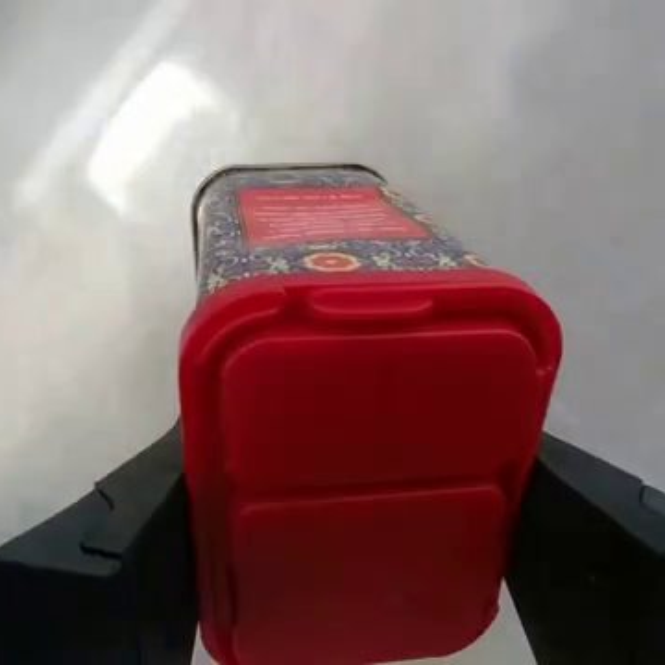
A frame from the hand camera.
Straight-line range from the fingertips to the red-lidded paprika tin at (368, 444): 3.7 cm.
